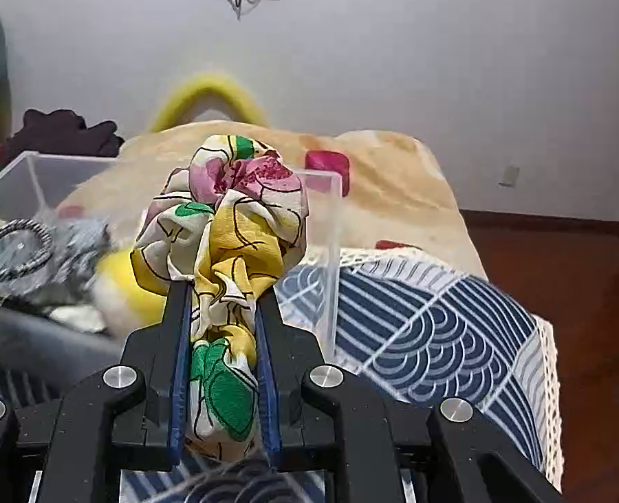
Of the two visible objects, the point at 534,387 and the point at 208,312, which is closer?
the point at 208,312

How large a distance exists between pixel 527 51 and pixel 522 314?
1.54m

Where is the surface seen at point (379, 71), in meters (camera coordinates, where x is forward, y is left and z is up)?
(1.451, -0.280, 0.639)

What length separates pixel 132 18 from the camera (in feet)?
4.22

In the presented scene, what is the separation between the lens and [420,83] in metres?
1.48

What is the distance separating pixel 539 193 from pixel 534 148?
0.23 metres

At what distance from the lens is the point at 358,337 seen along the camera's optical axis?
263mm

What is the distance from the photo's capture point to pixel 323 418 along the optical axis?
76 mm

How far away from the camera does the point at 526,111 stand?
1.54m

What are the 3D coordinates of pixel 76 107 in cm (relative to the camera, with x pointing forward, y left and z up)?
(146.8, 93.2, 57.6)

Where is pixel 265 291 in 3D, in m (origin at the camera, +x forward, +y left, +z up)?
(0.112, 0.011, -0.010)

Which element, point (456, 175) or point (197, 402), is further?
point (456, 175)

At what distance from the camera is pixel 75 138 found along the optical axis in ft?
2.63

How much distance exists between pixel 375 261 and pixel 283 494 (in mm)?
185

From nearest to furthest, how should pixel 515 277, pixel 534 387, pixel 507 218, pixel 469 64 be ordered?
pixel 534 387 < pixel 469 64 < pixel 515 277 < pixel 507 218

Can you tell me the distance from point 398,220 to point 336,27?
37.83 inches

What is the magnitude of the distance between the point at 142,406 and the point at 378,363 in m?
0.19

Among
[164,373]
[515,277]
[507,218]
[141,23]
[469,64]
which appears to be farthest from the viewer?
[507,218]

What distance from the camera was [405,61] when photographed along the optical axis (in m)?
1.43

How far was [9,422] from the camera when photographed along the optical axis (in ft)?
0.19

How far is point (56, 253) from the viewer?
21.7 cm

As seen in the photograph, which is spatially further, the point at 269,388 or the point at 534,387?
the point at 534,387

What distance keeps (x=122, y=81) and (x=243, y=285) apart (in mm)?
1627
